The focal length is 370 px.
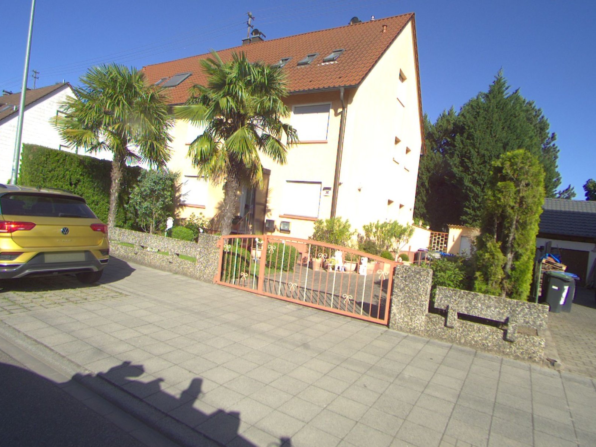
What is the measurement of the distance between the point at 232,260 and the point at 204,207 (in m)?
8.62

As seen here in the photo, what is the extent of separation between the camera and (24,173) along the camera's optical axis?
11822mm

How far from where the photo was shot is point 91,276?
6.29 meters

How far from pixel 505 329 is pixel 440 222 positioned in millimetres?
34491

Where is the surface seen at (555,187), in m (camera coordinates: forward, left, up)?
(37.01, -25.78, 3.48)

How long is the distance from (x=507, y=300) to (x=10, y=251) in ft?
21.8

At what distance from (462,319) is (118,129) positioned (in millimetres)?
11102

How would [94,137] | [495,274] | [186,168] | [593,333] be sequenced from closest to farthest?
1. [495,274]
2. [593,333]
3. [94,137]
4. [186,168]

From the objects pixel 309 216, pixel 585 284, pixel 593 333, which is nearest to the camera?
pixel 593 333

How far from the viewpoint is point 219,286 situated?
7.33 m

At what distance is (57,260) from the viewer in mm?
5431

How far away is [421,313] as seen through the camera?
5267 millimetres

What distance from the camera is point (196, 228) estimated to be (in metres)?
14.3

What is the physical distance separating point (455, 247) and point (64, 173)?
21454mm

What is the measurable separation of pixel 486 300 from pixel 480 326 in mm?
369

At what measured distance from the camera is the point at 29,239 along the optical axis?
16.8ft

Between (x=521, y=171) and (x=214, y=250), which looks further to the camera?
(x=214, y=250)

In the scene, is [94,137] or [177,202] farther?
[177,202]

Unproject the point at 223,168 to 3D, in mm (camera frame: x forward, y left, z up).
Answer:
(8813, 1783, 1254)

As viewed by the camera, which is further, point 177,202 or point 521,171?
point 177,202

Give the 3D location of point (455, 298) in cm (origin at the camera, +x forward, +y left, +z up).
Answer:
(507, -217, -100)

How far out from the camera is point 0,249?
16.1 feet

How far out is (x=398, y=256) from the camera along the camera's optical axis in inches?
639
